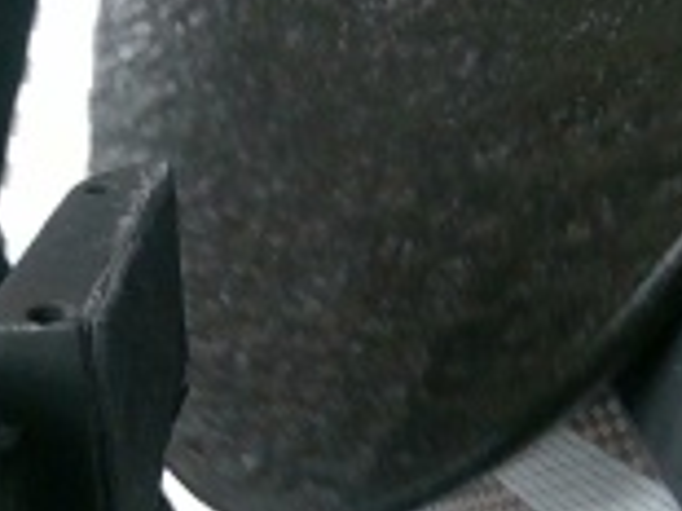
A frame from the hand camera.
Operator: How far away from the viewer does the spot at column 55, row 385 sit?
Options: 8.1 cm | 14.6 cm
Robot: 8.1 cm
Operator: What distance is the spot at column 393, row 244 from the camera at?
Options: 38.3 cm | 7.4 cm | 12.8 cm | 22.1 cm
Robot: 12.8 cm
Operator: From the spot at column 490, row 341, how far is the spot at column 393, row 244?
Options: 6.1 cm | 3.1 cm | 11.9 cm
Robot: 3.1 cm
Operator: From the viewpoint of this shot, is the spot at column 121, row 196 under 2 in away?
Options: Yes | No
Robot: No
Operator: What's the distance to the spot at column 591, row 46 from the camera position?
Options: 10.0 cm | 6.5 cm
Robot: 10.0 cm
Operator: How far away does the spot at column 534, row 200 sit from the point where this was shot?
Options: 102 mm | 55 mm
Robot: 102 mm
